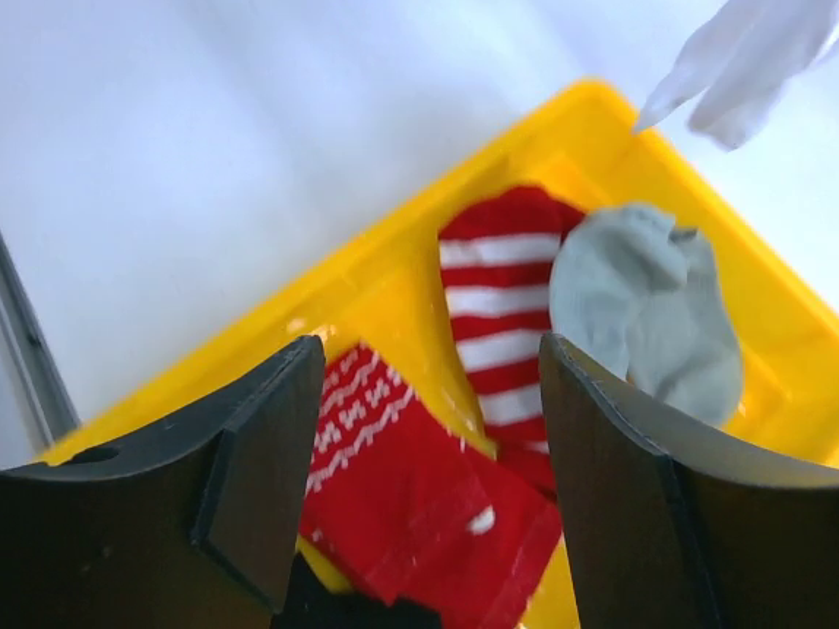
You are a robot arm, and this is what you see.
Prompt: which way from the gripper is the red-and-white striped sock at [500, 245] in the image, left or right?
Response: Right

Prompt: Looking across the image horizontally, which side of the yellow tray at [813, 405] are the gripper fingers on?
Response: Left

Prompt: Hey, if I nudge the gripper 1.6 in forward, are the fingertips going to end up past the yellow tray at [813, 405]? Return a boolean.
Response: False

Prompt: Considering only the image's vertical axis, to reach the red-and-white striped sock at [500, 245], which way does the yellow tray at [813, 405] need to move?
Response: Up

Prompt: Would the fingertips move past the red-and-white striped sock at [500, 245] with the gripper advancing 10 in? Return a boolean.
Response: True

